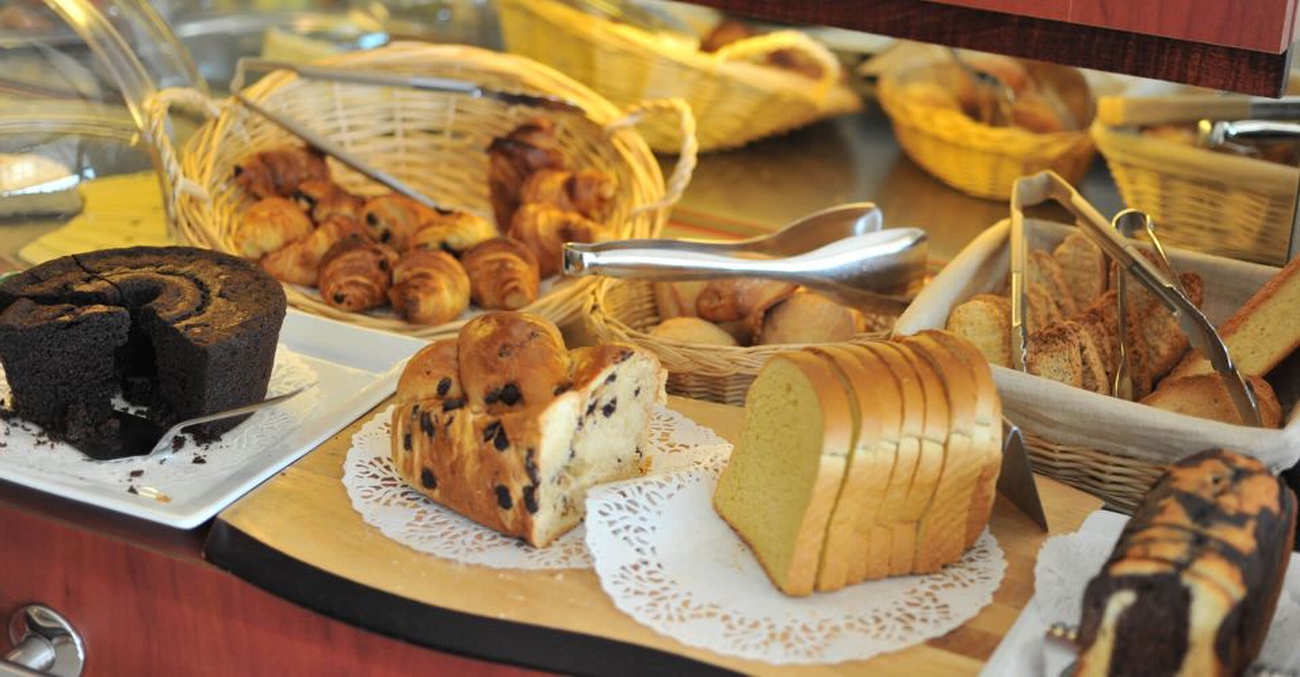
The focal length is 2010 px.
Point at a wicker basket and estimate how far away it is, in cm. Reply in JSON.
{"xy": [415, 149], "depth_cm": 160.3}
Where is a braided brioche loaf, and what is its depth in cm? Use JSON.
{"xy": [522, 421], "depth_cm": 103.3}
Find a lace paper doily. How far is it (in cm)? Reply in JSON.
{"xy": [737, 592], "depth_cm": 100.2}
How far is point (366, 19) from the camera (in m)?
1.811
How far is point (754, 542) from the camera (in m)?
1.029
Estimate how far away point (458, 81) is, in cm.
155.9
